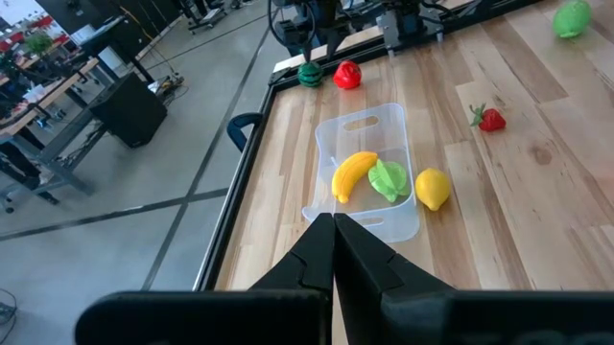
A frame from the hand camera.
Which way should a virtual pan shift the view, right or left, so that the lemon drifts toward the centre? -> right
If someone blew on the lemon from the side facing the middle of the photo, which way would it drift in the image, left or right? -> right
